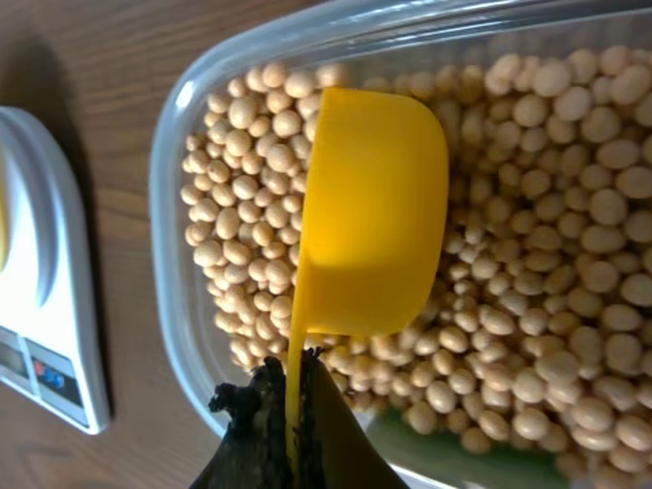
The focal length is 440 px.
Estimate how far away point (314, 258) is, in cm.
9.6
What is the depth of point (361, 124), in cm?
10.0
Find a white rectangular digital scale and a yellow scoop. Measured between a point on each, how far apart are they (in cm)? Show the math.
White rectangular digital scale: at (34, 300), depth: about 27.8 cm
Yellow scoop: at (376, 205), depth: about 9.7 cm
Difference in the image plane: about 18.1 cm
Depth difference = 27.8 - 9.7 = 18.1 cm
Total distance = sqrt(difference in the image plane^2 + depth difference^2) = sqrt(18.1^2 + 18.1^2) = 25.6 cm
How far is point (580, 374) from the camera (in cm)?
9.4
